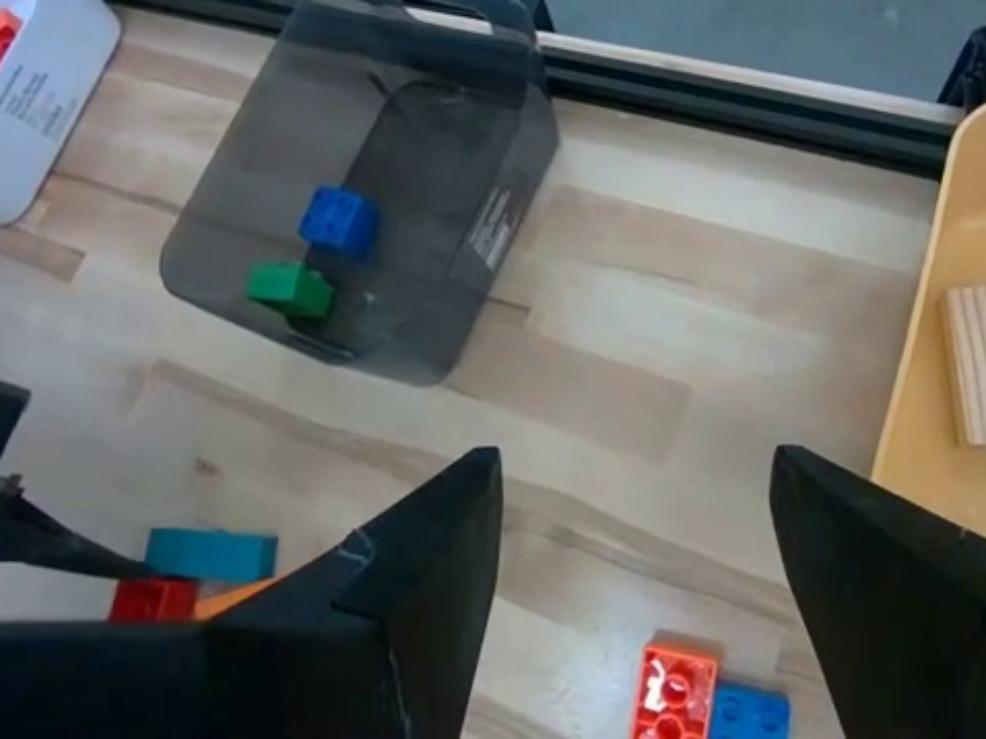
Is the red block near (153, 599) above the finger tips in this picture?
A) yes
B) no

B

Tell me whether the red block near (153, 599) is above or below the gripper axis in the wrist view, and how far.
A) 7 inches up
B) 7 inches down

B

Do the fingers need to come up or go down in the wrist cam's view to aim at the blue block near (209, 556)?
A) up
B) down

B

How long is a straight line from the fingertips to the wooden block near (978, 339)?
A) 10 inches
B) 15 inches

A

